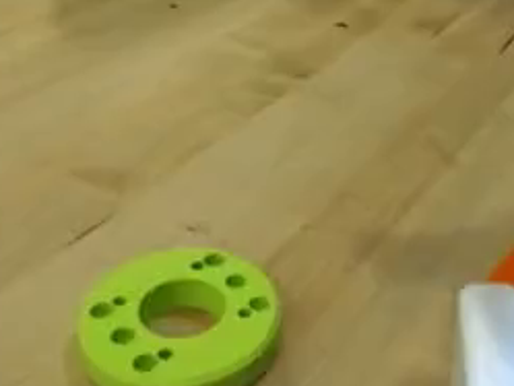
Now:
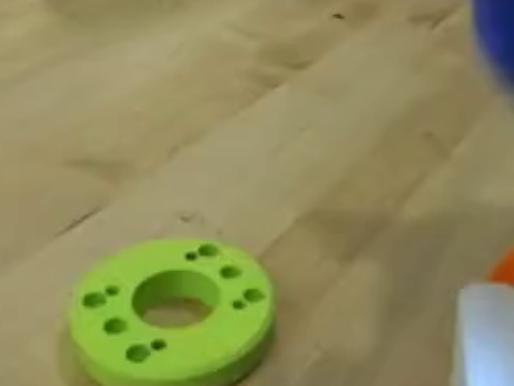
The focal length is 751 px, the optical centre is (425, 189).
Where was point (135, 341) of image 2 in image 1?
[141, 351]
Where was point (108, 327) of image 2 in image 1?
[115, 337]
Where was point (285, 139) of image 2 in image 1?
[290, 147]
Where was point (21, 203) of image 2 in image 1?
[29, 215]
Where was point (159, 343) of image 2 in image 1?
[166, 352]
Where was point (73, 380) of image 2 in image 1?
out of view
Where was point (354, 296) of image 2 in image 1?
[359, 303]
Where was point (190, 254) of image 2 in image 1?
[196, 264]
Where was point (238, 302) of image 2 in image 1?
[244, 310]
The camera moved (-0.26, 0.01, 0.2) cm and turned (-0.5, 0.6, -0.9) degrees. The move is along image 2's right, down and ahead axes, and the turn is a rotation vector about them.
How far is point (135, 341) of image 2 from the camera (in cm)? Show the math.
In image 1: (141, 351)
Lens distortion: small
Corrected for the turn = (141, 351) rotated by (0.5, -0.6, 0.9) degrees = (130, 340)
Disparity in x = 130 − 135 = -5 px, too small to triangulate
Depth ≈ 34.1 cm
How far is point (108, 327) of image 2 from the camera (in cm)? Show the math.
In image 1: (115, 337)
Lens distortion: small
Corrected for the turn = (115, 337) rotated by (0.5, -0.6, 0.9) degrees = (104, 326)
Disparity in x = 104 − 108 = -4 px, too small to triangulate
Depth ≈ 34.9 cm
